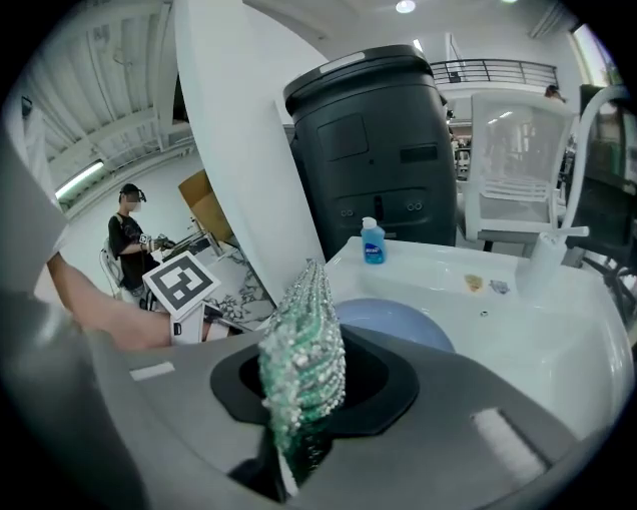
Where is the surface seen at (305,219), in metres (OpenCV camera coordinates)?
(-0.047, -0.131, 0.553)

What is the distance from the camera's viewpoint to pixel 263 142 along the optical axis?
0.38 metres

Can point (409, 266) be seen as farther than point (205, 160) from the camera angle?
No

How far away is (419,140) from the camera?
1.047 feet

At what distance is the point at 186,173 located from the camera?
210.9 centimetres

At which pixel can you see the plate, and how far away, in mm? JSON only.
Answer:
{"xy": [397, 322], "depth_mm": 227}

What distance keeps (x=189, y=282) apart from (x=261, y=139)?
0.45 m

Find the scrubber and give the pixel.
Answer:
(301, 370)

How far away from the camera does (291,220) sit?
1.666ft

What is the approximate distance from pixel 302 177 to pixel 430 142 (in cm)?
47.7

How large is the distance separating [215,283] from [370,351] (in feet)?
0.53

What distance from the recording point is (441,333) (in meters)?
0.18

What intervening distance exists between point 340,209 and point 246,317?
0.71 metres

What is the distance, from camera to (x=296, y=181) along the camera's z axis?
49.5cm

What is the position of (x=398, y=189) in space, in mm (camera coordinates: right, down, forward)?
(250, -203, 419)

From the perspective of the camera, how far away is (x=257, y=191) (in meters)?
0.40

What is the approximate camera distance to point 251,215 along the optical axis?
1.320ft

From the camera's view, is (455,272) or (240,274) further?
(240,274)

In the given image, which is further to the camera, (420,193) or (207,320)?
(420,193)
